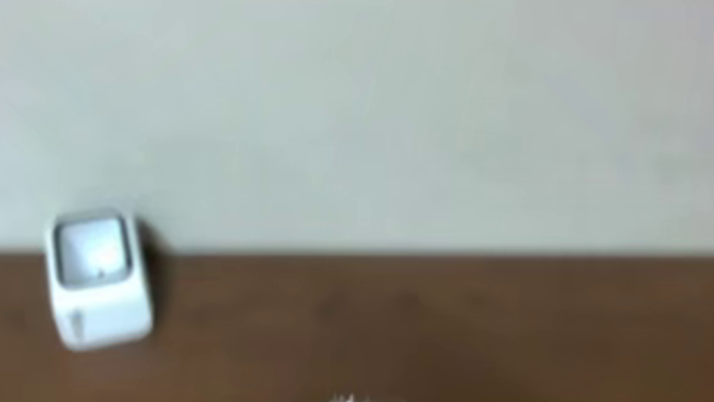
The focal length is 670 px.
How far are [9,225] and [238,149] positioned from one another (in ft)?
0.94

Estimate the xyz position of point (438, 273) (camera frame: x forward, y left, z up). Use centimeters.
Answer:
(77.0, -9.4, -8.4)

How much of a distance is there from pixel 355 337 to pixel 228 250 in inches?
7.82

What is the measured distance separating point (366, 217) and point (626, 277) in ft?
1.02

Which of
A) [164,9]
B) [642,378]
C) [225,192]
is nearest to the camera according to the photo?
[164,9]

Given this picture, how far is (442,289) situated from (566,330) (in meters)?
0.14

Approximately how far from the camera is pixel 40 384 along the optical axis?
623 millimetres

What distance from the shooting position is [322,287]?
29.31 inches

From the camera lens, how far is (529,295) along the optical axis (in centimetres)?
74.4

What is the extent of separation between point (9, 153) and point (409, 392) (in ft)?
1.57

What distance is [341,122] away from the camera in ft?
2.25

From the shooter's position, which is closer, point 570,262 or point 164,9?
point 164,9

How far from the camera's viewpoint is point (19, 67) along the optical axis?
0.64 metres

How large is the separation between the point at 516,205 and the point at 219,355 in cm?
36.5

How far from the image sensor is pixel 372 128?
2.276ft

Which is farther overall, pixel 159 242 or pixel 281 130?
pixel 159 242

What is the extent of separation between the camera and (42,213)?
74.3 centimetres

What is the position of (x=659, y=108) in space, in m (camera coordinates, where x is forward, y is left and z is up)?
(0.691, -0.307, 0.093)

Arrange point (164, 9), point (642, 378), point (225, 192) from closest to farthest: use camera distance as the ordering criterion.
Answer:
point (164, 9) → point (642, 378) → point (225, 192)

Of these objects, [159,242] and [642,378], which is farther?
[159,242]

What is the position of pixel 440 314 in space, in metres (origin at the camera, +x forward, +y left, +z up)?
(0.718, -0.090, -0.123)

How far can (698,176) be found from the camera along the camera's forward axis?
74.5 cm

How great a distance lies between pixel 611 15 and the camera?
63.3 centimetres
